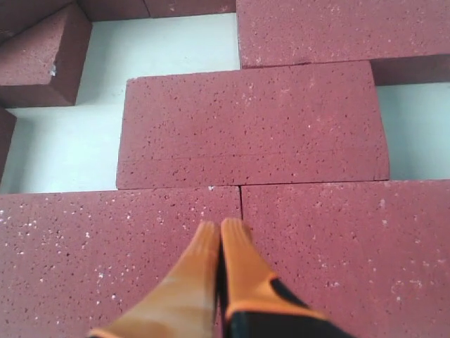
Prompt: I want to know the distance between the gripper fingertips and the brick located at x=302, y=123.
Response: 212 mm

